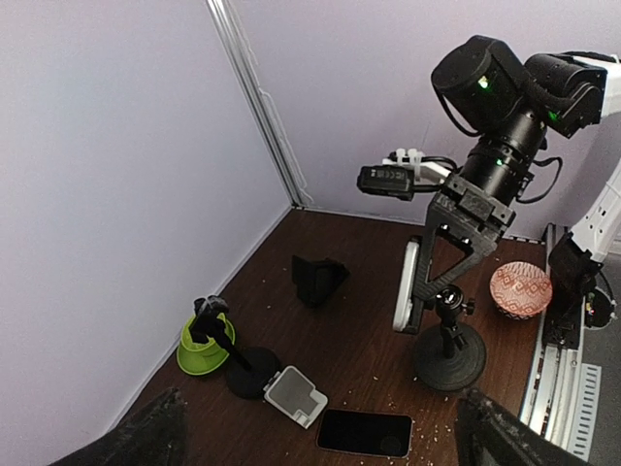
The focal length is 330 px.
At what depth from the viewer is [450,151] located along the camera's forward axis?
26.04 inches

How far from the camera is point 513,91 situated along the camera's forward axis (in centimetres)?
22.0

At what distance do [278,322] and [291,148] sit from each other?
49.8cm

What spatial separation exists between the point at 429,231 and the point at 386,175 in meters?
0.069

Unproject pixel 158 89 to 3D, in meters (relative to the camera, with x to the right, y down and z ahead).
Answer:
(-0.355, -0.337, 0.609)

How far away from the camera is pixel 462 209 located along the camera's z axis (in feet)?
0.790

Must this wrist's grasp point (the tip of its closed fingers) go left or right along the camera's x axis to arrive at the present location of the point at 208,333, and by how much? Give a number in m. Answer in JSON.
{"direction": "left", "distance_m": 0.173}

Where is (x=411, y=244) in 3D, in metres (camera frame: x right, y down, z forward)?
(0.080, 0.001, 0.275)

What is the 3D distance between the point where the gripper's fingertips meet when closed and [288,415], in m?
0.436

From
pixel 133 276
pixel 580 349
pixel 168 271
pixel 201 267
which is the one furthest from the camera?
pixel 201 267

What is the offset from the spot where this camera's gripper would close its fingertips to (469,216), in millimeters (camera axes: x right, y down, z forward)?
(119, -73, 150)

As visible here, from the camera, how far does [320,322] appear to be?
64.4cm

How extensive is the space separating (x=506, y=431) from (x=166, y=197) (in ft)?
2.422

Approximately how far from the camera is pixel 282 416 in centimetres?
51.1

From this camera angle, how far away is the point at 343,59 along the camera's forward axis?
63.9 cm

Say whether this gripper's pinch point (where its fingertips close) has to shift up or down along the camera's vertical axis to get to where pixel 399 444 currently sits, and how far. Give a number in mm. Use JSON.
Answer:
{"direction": "down", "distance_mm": 250}

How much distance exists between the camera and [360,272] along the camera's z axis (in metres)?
0.712

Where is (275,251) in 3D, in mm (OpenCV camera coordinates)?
(-117, 25, 856)

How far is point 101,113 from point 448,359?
29.93 inches

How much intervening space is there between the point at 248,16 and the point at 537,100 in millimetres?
711

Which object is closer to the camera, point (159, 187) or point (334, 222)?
point (159, 187)

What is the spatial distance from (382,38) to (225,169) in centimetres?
49.0

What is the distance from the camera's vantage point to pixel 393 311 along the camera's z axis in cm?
61.2

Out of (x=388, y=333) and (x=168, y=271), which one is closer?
(x=388, y=333)

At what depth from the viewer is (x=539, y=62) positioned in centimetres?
23.3

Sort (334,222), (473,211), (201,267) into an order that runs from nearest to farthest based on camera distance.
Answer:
(473,211) < (201,267) < (334,222)

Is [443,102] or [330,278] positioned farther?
[330,278]
